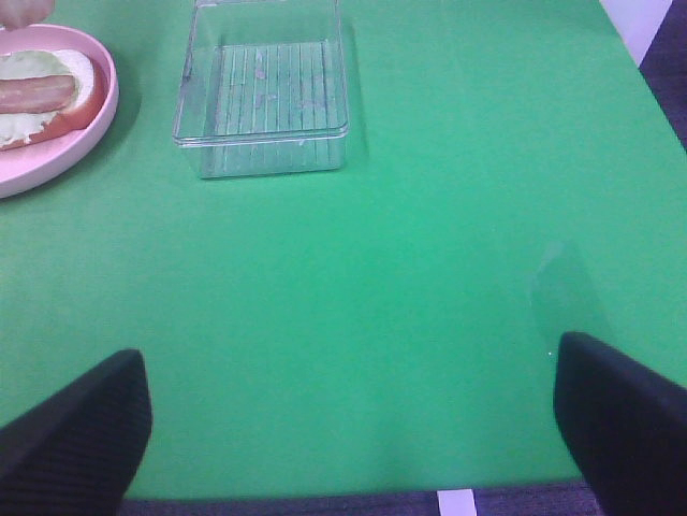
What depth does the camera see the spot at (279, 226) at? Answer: In camera coordinates, the spot at (279, 226) has a depth of 16.0 in.
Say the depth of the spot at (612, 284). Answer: The picture puts the spot at (612, 284) at a depth of 14.8 in.
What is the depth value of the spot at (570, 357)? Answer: In this image, the depth of the spot at (570, 357) is roughly 4.4 in.
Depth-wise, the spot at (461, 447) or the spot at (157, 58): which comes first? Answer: Of the spot at (461, 447) and the spot at (157, 58), the lower depth value goes to the spot at (461, 447).
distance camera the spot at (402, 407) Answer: Relative to the camera, the spot at (402, 407) sits at a depth of 13.0 in.
